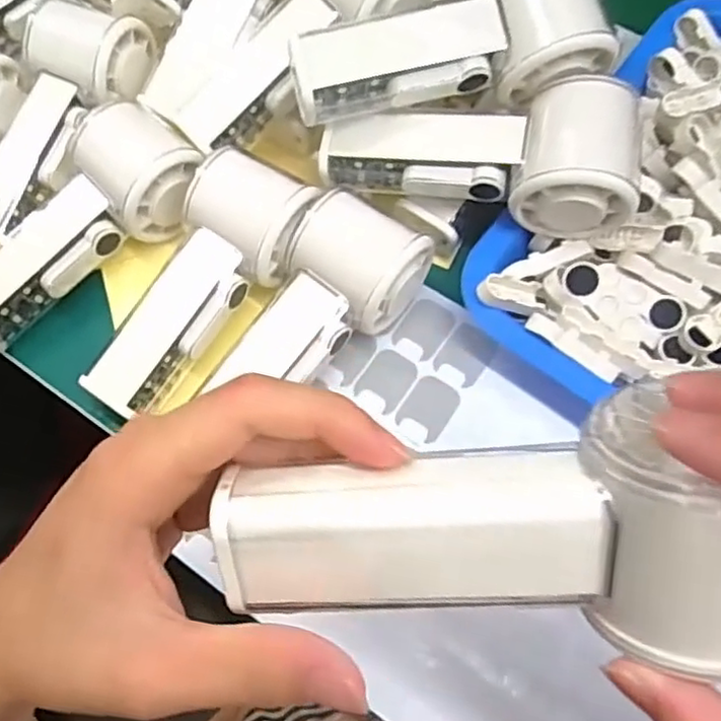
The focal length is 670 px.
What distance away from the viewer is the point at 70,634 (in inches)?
6.45

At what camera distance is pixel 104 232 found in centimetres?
35.5

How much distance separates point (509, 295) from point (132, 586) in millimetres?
237

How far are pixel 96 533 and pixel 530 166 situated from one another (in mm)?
252

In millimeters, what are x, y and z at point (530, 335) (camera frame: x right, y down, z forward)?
(83, -12, 336)

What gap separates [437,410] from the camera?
35.5 cm

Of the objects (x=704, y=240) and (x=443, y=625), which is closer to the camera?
(x=443, y=625)

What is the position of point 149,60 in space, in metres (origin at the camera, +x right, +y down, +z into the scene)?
(-0.126, -0.178, 0.398)

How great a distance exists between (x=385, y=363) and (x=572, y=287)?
0.102 metres

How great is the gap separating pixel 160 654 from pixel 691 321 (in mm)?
303

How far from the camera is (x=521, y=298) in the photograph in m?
0.347

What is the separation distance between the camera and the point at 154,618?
0.168 meters

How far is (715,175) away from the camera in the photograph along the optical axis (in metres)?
0.356

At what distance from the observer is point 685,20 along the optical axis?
15.66 inches

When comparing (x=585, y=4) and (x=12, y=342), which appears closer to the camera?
(x=585, y=4)

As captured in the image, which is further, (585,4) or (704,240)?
(704,240)

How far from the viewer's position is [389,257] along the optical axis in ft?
1.059

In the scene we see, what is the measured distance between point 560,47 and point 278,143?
15.7cm

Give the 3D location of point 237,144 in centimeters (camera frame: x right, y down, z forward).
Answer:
(-6.8, -11.9, 37.3)

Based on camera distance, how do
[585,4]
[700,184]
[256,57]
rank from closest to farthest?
[585,4], [700,184], [256,57]

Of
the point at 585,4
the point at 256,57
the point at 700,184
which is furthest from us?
the point at 256,57

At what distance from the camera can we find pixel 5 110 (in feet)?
1.243

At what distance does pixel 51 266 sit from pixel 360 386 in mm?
176
